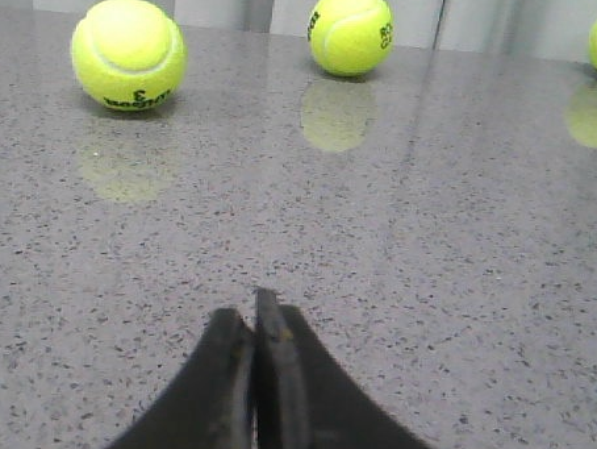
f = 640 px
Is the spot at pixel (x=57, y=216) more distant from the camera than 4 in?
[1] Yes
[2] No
1
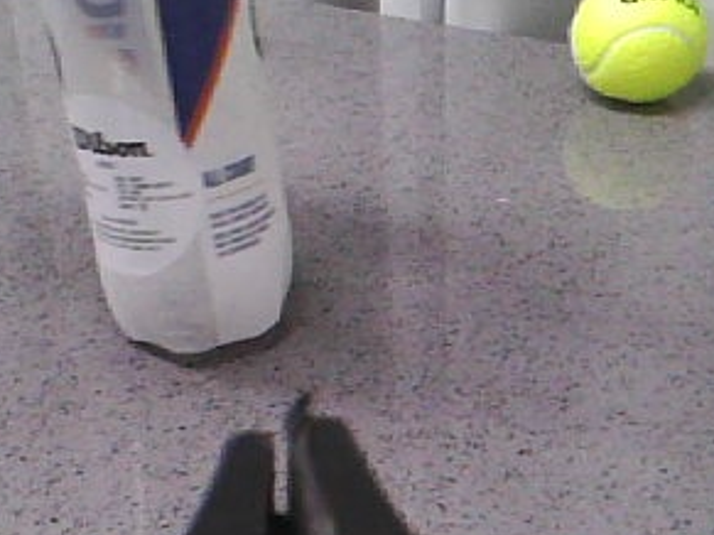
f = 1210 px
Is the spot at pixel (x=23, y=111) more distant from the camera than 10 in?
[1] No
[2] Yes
2
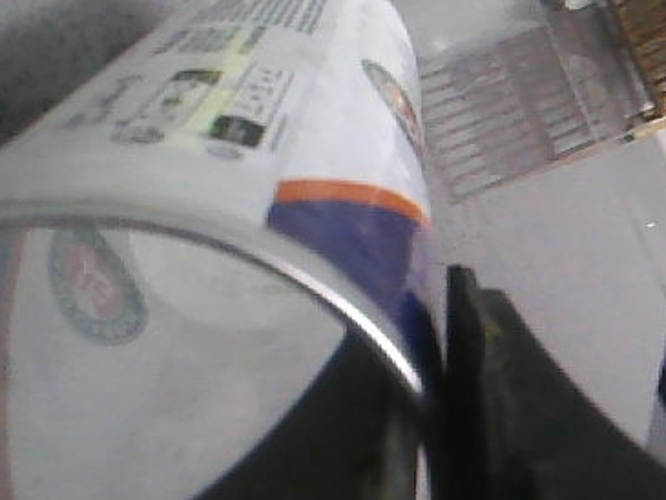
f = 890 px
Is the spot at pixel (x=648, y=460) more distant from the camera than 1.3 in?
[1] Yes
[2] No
1
